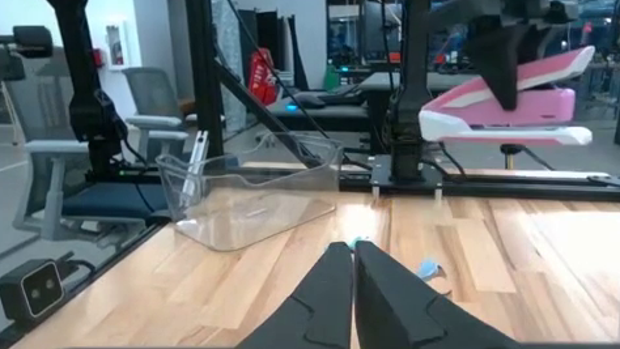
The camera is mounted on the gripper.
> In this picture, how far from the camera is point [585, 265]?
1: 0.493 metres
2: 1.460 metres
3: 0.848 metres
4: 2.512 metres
1
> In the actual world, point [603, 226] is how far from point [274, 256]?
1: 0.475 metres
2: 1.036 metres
1
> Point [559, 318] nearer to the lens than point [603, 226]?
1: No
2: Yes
2
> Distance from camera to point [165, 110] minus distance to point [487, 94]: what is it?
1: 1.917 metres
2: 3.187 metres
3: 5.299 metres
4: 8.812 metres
1
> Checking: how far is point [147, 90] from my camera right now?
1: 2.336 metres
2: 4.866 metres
1
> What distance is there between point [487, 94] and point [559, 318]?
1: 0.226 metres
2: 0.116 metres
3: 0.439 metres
1
